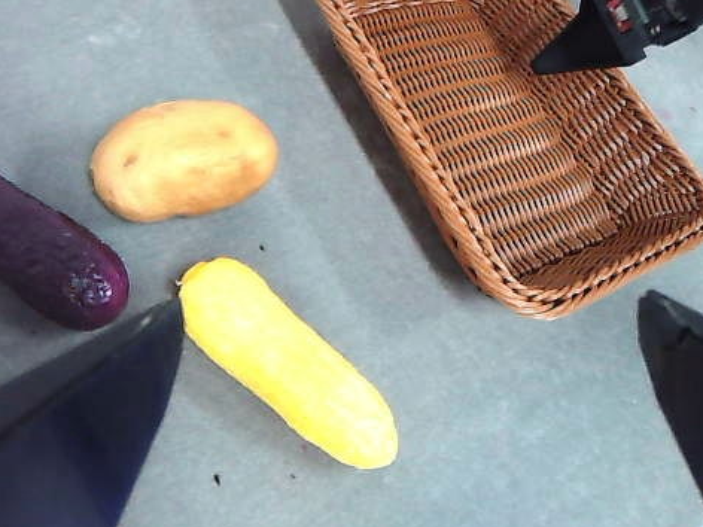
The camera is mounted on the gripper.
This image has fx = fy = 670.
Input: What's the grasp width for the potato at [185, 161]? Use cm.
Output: 6.2 centimeters
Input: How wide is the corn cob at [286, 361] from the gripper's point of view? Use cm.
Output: 4.0 centimeters
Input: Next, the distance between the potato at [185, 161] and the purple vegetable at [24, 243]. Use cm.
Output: 8.0 centimeters
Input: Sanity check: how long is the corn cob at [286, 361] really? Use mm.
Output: 137 millimeters
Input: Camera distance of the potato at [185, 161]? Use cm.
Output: 34.6 centimeters
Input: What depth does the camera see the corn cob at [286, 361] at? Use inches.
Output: 12.7 inches
